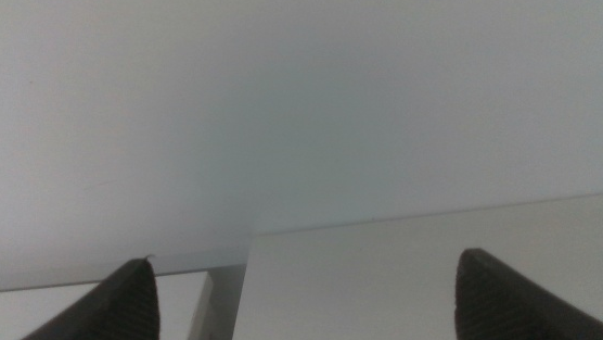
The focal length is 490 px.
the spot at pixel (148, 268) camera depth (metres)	0.112
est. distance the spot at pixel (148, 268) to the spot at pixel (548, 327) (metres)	0.081
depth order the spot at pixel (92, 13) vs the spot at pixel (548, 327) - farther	spot at pixel (92, 13)
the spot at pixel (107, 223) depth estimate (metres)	0.691
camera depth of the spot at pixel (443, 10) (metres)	0.518
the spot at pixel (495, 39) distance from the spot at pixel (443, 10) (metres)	0.065
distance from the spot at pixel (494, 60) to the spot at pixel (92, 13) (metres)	0.441
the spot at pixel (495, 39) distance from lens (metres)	0.529
